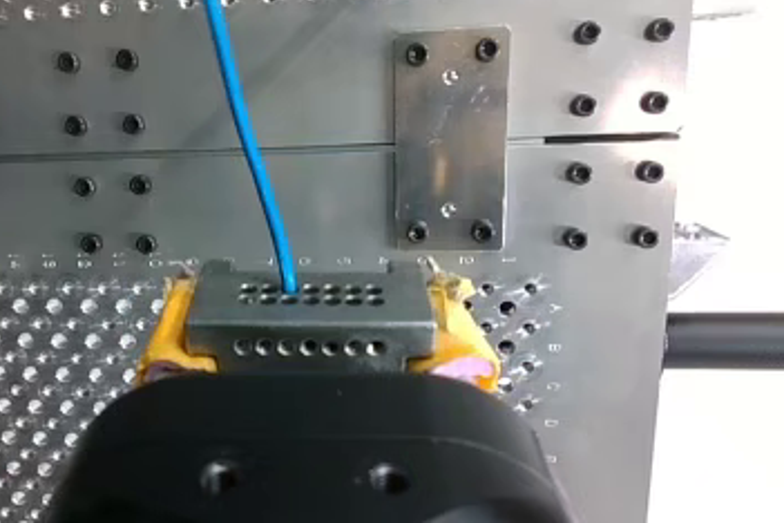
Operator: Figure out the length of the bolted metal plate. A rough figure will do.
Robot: About 4 inches
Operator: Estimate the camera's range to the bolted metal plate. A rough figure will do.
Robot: About 13 inches
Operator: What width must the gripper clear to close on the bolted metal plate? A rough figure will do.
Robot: About 2 inches
